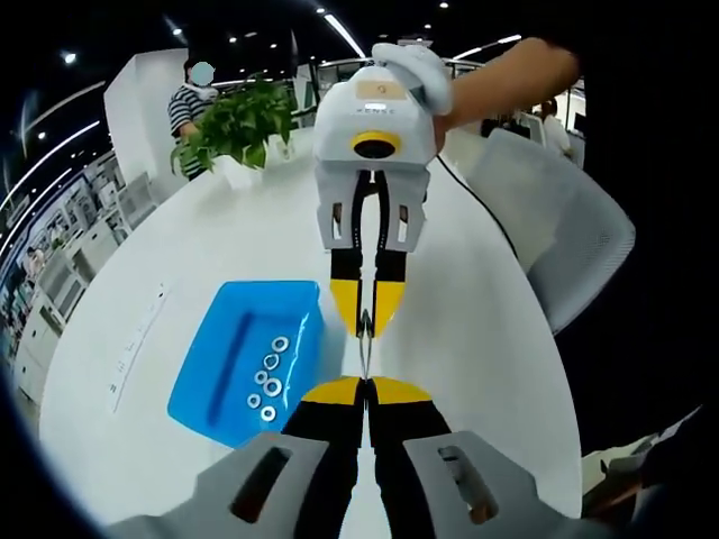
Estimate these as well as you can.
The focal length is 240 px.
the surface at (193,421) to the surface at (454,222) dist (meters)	0.450
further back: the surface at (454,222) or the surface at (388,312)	surface at (454,222)
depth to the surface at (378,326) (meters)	0.175
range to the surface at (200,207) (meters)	0.592
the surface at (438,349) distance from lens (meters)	0.219
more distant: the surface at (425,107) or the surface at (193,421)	surface at (193,421)
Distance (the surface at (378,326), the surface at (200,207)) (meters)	0.707
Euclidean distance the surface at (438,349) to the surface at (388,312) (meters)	0.088
